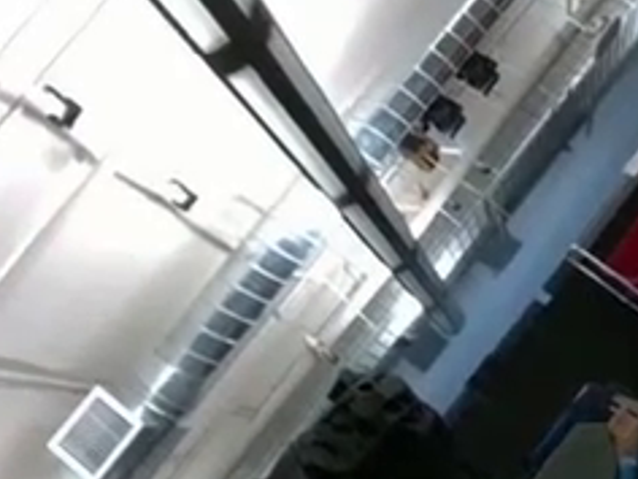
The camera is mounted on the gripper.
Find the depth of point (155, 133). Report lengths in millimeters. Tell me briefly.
Point (155, 133) has a depth from the camera of 3476 mm.
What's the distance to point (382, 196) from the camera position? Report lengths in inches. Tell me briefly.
In this image, the depth of point (382, 196) is roughly 138.6 in.
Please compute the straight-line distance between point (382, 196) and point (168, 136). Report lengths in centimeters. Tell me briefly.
The 3D distance between point (382, 196) and point (168, 136) comes to 82.1 cm.
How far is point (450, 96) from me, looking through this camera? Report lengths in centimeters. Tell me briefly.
The camera is separated from point (450, 96) by 481.1 cm.
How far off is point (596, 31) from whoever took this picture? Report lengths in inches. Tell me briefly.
From where the picture was taken, point (596, 31) is about 187.4 in away.
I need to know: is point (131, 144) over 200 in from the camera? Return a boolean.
false
